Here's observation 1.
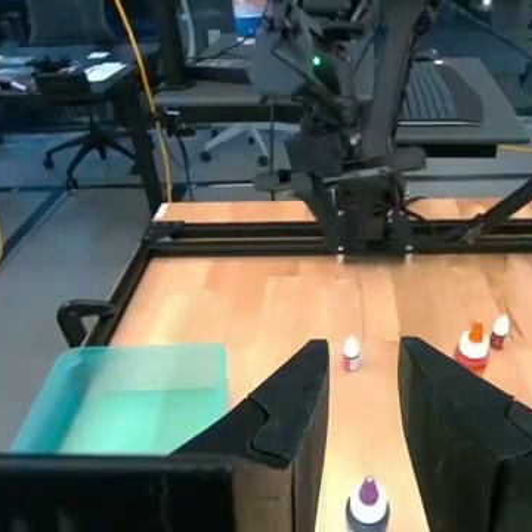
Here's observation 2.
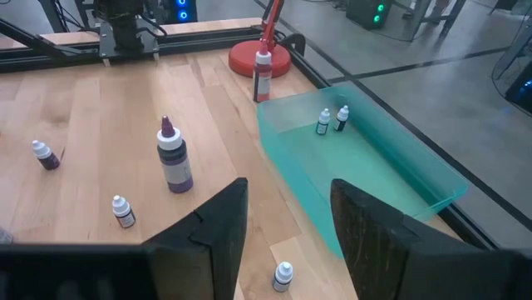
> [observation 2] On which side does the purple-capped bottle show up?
left
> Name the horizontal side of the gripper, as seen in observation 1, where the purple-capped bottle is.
right
